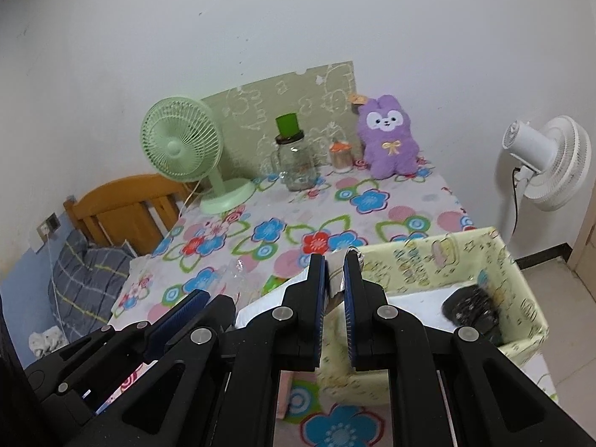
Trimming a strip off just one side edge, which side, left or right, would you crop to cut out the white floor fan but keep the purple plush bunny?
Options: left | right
right
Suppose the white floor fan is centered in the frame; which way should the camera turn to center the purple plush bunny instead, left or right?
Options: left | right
left
